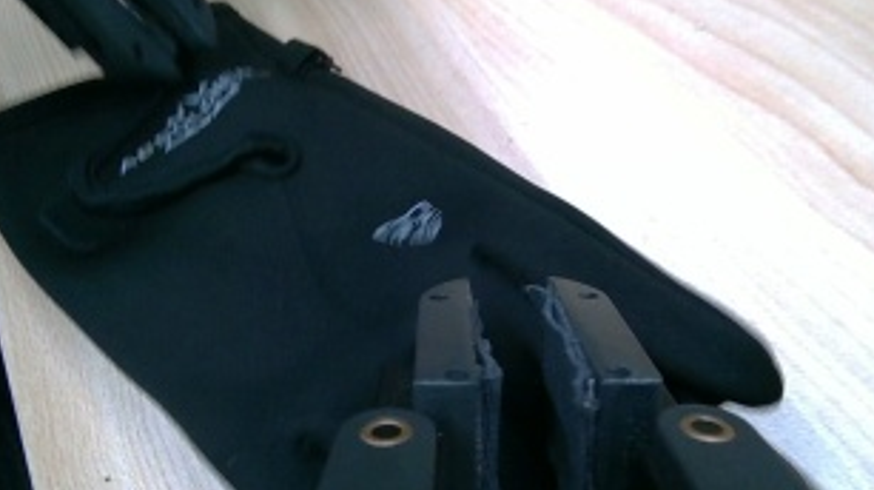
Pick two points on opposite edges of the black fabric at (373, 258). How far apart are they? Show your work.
Actual size ~ 10.4 cm
Endpoints: (223, 471), (456, 141)
Apparent size = sqrt((456 - 223)**2 + (471 - 141)**2) = 404 px
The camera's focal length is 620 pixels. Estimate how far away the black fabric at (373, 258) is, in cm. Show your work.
Depth = focal length * actual size / apparent size = 620 * 10.4 / 404 = 16.0 cm
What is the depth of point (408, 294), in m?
0.154
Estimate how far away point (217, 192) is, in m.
0.175
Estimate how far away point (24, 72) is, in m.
0.228
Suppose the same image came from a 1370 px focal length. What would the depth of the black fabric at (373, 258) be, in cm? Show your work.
Depth = focal length * actual size / apparent size = 1370 * 10.4 / 404 = 35.3 cm
